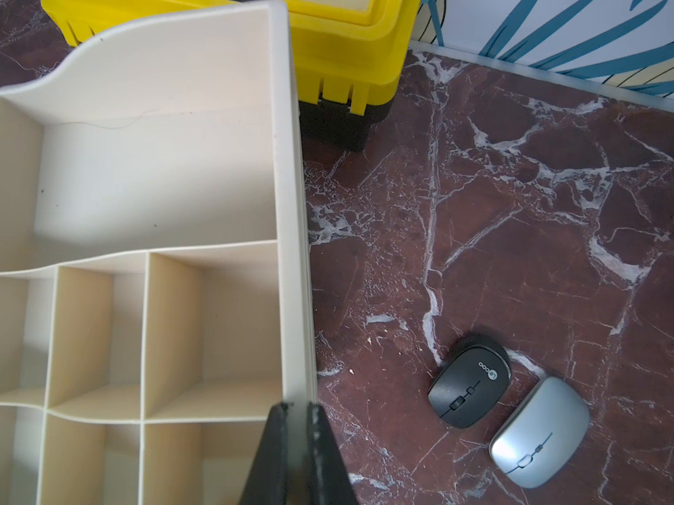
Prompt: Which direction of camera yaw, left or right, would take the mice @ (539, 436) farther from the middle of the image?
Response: left

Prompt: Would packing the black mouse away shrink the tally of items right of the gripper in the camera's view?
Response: yes

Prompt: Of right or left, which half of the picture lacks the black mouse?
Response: left

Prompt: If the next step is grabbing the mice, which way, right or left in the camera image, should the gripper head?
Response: right

